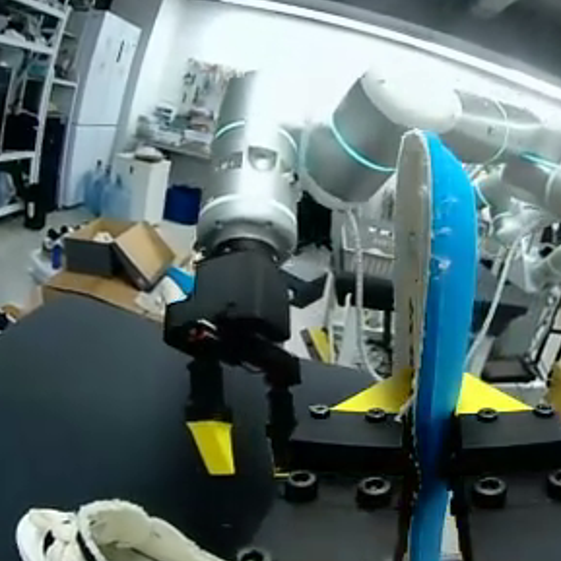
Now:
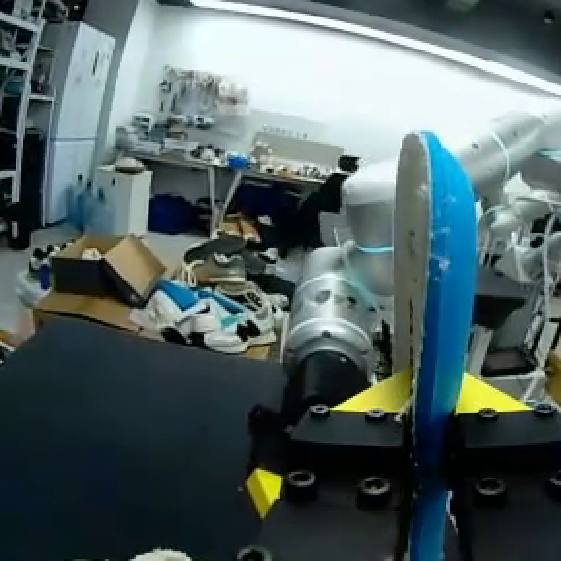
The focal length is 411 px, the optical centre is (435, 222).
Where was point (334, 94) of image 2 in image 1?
hidden
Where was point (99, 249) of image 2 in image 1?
[111, 233]
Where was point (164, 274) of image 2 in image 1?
[173, 262]
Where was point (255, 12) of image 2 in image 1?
[280, 10]
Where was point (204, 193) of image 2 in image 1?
hidden
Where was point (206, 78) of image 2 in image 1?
[229, 73]
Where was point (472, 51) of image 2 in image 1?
[494, 58]
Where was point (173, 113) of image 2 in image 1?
[195, 105]
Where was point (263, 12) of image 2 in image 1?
[287, 10]
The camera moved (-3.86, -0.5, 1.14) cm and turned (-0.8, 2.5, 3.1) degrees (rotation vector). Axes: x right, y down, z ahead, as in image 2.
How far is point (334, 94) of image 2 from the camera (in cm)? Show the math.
Same point in image 1: hidden, so can't triangulate
Depth by eye: about 447.7 cm
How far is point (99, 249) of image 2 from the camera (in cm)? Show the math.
Same point in image 1: (111, 233)
Lens distortion: too large to triangulate
Depth by eye: about 117.0 cm
